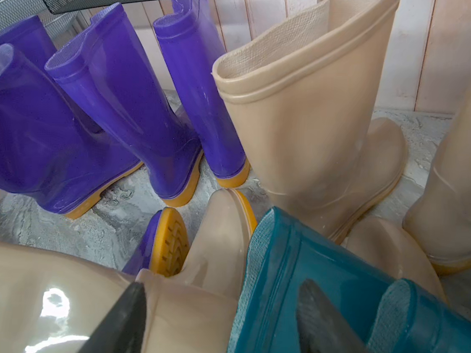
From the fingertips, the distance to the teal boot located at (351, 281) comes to 5 inches.
